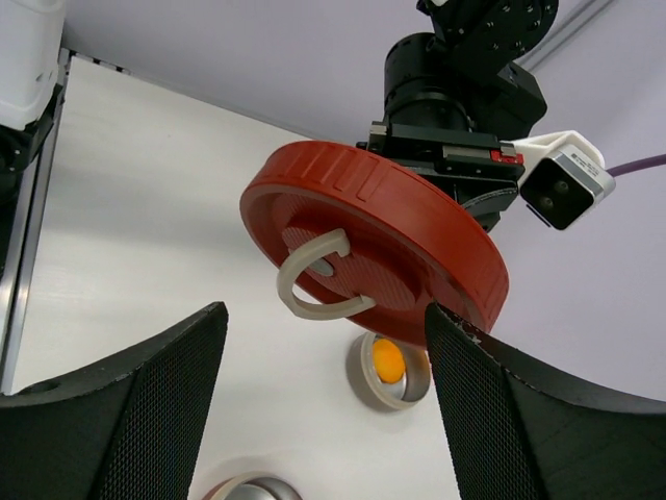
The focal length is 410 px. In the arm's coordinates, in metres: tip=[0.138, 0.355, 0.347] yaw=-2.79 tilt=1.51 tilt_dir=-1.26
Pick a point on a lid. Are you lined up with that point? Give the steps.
Lid: at (419, 250)
Spot straight below the gripper: (322, 308)
Gap right in the image ≈ 0.005 m
Gap up in the image ≈ 0.001 m
Image right, in the arm's axes = (cos(yaw), sin(yaw)) = (cos(-2.79), sin(-2.79)) = (-0.939, -0.344)
Image up, in the arm's axes = (-sin(yaw), cos(yaw)) = (0.344, -0.939)
Move = gap right × image right + gap up × image up = 0.005 × (-0.939, -0.344) + 0.001 × (0.344, -0.939) = (-0.004, -0.003) m
New position = tip + move = (0.138, 0.355) + (-0.004, -0.003) = (0.134, 0.352) m
Distance to move = √((-0.004)² + (-0.003)²) = 0.005 m
Lined up (within 0.02 m)? 0.005 < 0.02, so yes
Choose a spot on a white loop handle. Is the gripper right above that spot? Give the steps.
White loop handle: at (331, 242)
Spot straight below the gripper: (322, 308)
Gap right in the image ≈ -0.004 m
Gap up in the image ≈ 0.022 m
Image right, in the arm's axes = (cos(yaw), sin(yaw)) = (cos(-2.79), sin(-2.79)) = (-0.939, -0.344)
Image up, in the arm's axes = (-sin(yaw), cos(yaw)) = (0.344, -0.939)
Move = gap right × image right + gap up × image up = -0.004 × (-0.939, -0.344) + 0.022 × (0.344, -0.939) = (0.011, -0.019) m
New position = tip + move = (0.138, 0.355) + (0.011, -0.019) = (0.149, 0.336) m
Distance to move = √(0.011² + (-0.019)²) = 0.022 m
Lined up (within 0.02 m)? 0.022 ≥ 0.02, so no
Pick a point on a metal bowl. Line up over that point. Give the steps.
Metal bowl: at (382, 396)
Spot straight below the gripper: (322, 308)
Gap right in the image ≈ 0.284 m
Gap up in the image ≈ 0.083 m (measured parallel to the ground, though from here the point appears below the landing spot)
Image right, in the arm's axes = (cos(yaw), sin(yaw)) = (cos(-2.79), sin(-2.79)) = (-0.939, -0.344)
Image up, in the arm's axes = (-sin(yaw), cos(yaw)) = (0.344, -0.939)
Move = gap right × image right + gap up × image up = 0.284 × (-0.939, -0.344) + 0.083 × (0.344, -0.939) = (-0.238, -0.176) m
New position = tip + move = (0.138, 0.355) + (-0.238, -0.176) = (-0.100, 0.179) m
Distance to move = √((-0.238)² + (-0.176)²) = 0.296 m
Lined up before the move (within 0.02 m)? 0.296 ≥ 0.02, so no
